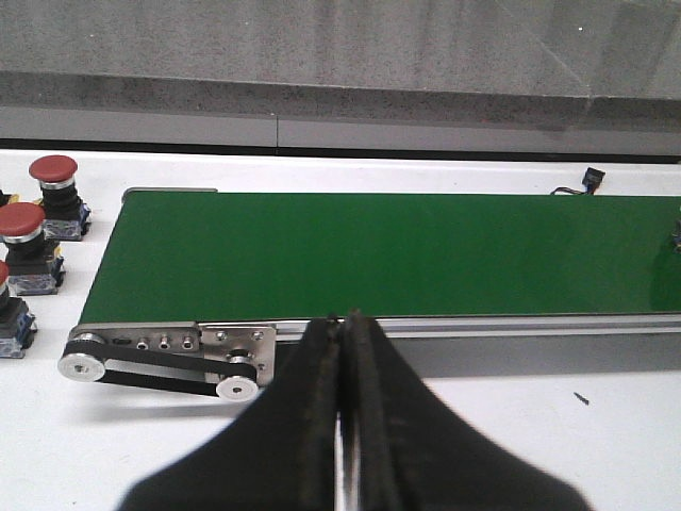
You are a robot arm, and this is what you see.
**If this picture were projected onto a screen, which side would the red button near (50,169) be on for the audience in front: left or right?**
Left.

**I want a half-size crop that excludes the red button near (50,169). Which half do I discard, right or left?**
Left.

